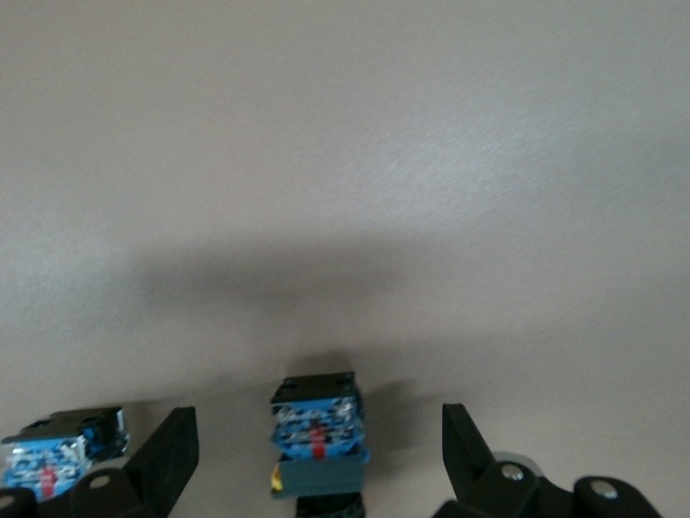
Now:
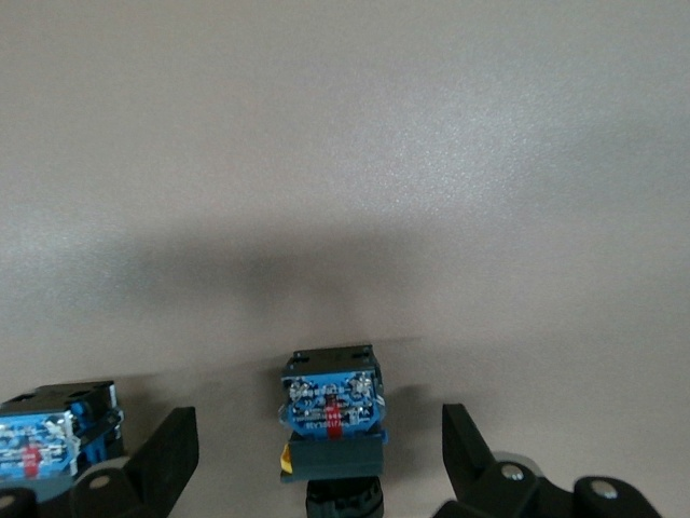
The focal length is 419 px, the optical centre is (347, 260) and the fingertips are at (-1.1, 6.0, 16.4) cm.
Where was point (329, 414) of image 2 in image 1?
[313, 436]
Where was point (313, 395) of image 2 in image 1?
[299, 419]
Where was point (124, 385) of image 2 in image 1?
[131, 410]
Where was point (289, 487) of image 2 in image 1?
[280, 503]
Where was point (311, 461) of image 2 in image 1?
[298, 479]
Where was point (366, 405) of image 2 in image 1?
[346, 428]
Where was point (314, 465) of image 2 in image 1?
[301, 483]
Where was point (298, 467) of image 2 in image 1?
[287, 485]
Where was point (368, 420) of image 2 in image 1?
[349, 441]
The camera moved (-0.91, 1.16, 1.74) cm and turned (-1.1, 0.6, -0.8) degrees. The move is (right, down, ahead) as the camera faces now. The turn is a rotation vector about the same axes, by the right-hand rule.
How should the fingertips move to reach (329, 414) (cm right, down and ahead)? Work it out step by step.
In image 1: (313, 436)
Lens distortion: small
With the camera's turn undone = (313, 436) rotated by (1.1, -0.6, 0.8) degrees = (306, 426)
Disparity in x = 306 - 329 = -23 px
Pixels from centre = 306 - 347 = -41 px
Depth = (focal length * move right - pixels from centre * move ahead) / disparity = (419 * (-0.91) - (-41) * 1.74) / (-23) = (-381.29 - (-71.34)) / (-23) = -309.95 / (-23) = 13.5 cm
Right of the camera = (x - centre x) * depth / focal length = (329 - 347) * 13.5 / 419 = -0.6 cm
Down from the camera = (y - centre y) * depth / focal length = (414 - 260) * 13.5 / 419 = 5.0 cm
Offset = (right, down, depth) - fingertips = (-0.6, 5.0, 13.5) - (-1.1, 6.0, 16.4) = (0.5, -1.0, -2.9) cm
Between the fingers? maybe
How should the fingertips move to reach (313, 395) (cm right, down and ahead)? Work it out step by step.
In image 1: (299, 419)
Lens distortion: small
With the camera's turn undone = (299, 419) rotated by (1.1, -0.6, 0.8) degrees = (293, 409)
Disparity in x = 293 - 313 = -20 px
Pixels from centre = 293 - 347 = -54 px
Depth = (focal length * move right - pixels from centre * move ahead) / disparity = (419 * (-0.91) - (-54) * 1.74) / (-20) = (-381.29 - (-93.96)) / (-20) = -287.33 / (-20) = 14.4 cm
Right of the camera = (x - centre x) * depth / focal length = (313 - 347) * 14.4 / 419 = -1.2 cm
Down from the camera = (y - centre y) * depth / focal length = (395 - 260) * 14.4 / 419 = 4.6 cm
Offset = (right, down, depth) - fingertips = (-1.2, 4.6, 14.4) - (-1.1, 6.0, 16.4) = (-0.1, -1.4, -2.0) cm
Between the fingers? maybe
